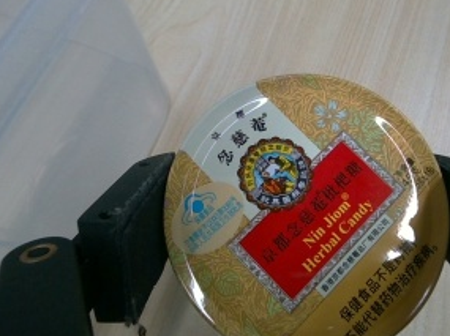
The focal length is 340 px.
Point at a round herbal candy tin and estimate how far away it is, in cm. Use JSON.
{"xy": [308, 212], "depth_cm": 8.0}
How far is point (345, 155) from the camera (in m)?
0.08
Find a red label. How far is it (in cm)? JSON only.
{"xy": [300, 234], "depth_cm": 7.9}
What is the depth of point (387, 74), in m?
0.19
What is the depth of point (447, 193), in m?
0.09
